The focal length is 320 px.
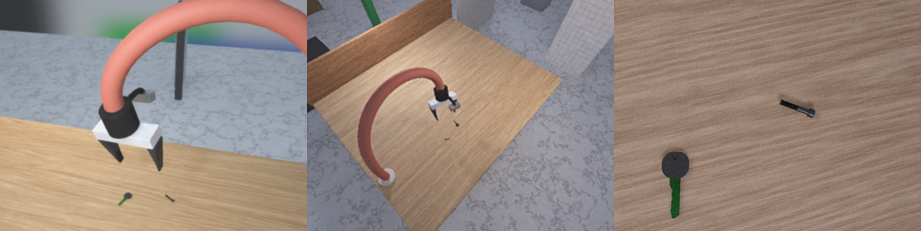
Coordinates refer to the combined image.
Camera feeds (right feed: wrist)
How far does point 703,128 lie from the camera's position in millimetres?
272

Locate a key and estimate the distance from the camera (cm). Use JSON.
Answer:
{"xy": [675, 176], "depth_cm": 26.4}

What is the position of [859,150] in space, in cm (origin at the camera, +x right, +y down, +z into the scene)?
(8.4, 3.2, 29.5)

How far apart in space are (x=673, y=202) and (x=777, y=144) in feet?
0.33

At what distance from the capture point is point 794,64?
0.941 feet

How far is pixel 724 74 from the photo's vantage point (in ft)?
0.91

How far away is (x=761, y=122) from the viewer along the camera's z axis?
0.28 meters

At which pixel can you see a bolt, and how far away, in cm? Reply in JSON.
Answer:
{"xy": [798, 108], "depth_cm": 28.0}

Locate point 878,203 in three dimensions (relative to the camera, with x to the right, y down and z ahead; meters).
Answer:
(0.102, 0.080, 0.297)

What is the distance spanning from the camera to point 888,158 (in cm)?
30.0

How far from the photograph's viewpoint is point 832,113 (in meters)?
0.29

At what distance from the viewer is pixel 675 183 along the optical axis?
10.43 inches

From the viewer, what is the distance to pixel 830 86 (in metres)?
0.29

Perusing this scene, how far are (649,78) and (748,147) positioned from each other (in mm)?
102
